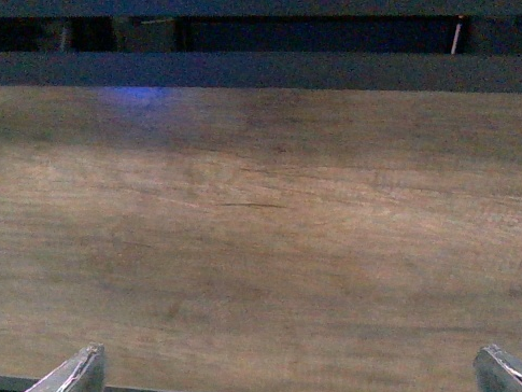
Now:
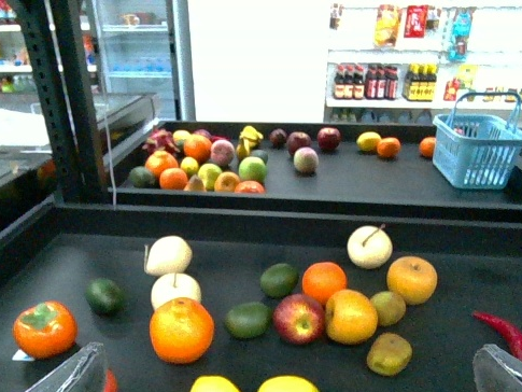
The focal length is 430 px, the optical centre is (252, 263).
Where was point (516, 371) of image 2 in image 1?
on the gripper
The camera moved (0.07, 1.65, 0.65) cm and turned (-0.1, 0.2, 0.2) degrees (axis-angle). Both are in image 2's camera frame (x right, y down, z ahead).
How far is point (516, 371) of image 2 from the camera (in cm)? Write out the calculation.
Match in image 1: it moves with the camera, so can't triangulate
Depth ≈ 8.7 cm
